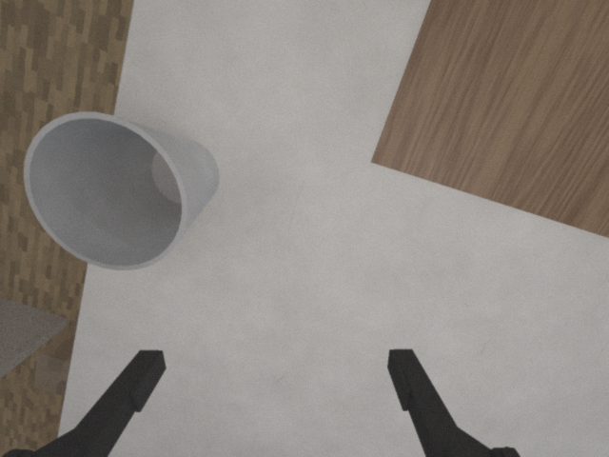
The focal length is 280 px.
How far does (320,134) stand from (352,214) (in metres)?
0.08

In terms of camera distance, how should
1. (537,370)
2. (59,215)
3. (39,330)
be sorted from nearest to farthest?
(59,215) → (537,370) → (39,330)

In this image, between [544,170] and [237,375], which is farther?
[237,375]

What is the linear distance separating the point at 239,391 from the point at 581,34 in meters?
0.46

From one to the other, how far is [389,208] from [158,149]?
19.2 cm

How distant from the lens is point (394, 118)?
0.753ft

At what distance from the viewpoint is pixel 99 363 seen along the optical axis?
1.044 ft

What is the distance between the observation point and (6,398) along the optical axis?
1.58m

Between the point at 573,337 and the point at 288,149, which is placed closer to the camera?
the point at 288,149

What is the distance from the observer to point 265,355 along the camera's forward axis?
0.31 m

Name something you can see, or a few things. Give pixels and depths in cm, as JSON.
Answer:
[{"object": "cup", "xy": [116, 188], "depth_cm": 20.7}]

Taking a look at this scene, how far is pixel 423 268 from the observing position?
27.5 centimetres

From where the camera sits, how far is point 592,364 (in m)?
0.31

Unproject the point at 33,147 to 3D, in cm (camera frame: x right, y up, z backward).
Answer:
(-14.0, 4.2, -14.3)

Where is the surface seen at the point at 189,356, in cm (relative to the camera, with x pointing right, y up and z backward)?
(-12.9, -14.5, -31.4)

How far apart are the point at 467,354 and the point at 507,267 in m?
0.11

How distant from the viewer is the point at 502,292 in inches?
11.12

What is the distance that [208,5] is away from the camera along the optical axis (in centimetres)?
20.8
